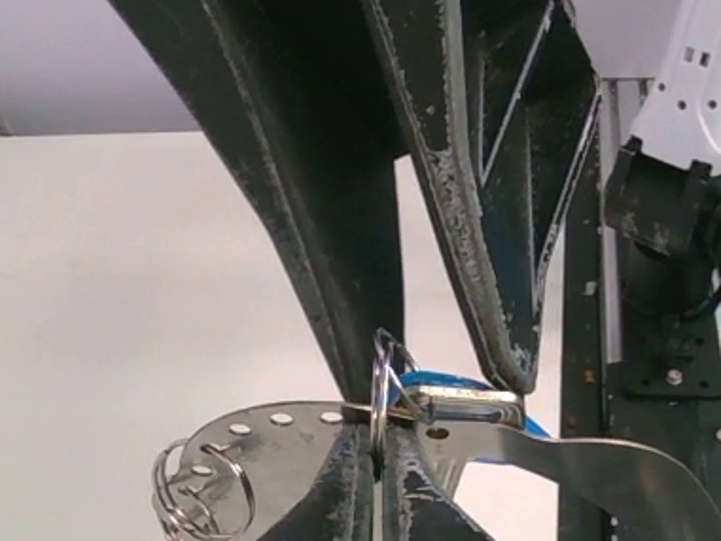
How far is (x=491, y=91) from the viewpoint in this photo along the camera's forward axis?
16.1 cm

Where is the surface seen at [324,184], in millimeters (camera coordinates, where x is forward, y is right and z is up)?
(161, -7, 16)

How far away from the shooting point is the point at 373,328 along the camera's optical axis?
0.503 feet

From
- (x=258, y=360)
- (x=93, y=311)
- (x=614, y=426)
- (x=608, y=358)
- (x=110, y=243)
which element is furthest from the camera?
(x=110, y=243)

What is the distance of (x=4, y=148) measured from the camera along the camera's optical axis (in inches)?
37.33

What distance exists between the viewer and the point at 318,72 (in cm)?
17.9

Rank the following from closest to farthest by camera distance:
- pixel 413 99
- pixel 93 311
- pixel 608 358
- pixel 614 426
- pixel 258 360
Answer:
pixel 413 99
pixel 614 426
pixel 608 358
pixel 258 360
pixel 93 311

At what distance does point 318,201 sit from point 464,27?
0.150ft

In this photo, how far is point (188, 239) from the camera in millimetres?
783

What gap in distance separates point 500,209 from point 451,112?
21 mm

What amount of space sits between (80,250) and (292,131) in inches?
27.02

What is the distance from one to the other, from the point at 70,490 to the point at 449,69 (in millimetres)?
547

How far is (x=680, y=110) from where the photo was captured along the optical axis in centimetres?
50.2

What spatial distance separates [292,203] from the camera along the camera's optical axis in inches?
5.93

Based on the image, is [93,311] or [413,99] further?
[93,311]

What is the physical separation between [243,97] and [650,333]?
517mm

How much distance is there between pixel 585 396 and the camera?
591 millimetres

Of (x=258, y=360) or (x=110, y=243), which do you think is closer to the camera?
(x=258, y=360)

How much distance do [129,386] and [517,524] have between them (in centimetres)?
33.0

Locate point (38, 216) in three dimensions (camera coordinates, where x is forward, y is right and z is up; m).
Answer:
(0.844, -0.326, 0.053)

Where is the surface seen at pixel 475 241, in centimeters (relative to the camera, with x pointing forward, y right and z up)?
(13.6, 1.9, 0.5)

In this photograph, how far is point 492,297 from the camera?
13.5 cm

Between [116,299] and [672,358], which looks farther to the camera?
[116,299]
